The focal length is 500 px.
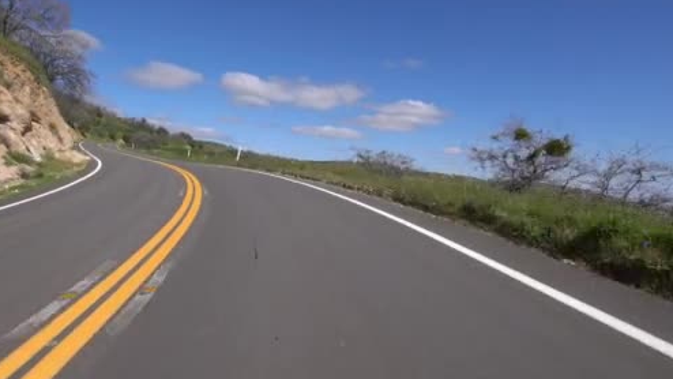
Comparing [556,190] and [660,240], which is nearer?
[660,240]

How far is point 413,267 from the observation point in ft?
18.7

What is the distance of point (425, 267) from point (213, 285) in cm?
239

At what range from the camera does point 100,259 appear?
5.66 m

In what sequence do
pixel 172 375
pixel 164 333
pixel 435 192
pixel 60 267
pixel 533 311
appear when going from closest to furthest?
pixel 172 375
pixel 164 333
pixel 533 311
pixel 60 267
pixel 435 192

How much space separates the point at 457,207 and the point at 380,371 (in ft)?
25.4

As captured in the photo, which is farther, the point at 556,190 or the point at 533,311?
the point at 556,190

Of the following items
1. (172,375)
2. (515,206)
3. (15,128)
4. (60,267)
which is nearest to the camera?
(172,375)

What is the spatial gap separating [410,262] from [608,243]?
2530 mm

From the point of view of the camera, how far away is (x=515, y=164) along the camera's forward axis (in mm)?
16289

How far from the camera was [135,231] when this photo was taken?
7485 mm

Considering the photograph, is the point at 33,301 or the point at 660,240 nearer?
the point at 33,301

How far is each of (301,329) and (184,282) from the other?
164 centimetres

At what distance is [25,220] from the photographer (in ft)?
27.4

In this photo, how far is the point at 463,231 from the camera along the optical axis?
8444mm

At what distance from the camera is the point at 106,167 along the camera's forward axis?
2234cm

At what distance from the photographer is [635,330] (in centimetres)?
397

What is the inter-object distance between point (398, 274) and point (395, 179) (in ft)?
38.7

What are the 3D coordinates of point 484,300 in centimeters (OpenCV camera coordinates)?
(133, 100, 459)

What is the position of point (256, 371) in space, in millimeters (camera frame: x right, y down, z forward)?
(-499, 1132, 3110)

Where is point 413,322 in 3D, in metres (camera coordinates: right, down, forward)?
(0.60, 1.04, 3.98)

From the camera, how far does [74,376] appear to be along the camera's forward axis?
2.93 meters

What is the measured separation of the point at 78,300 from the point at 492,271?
4211mm
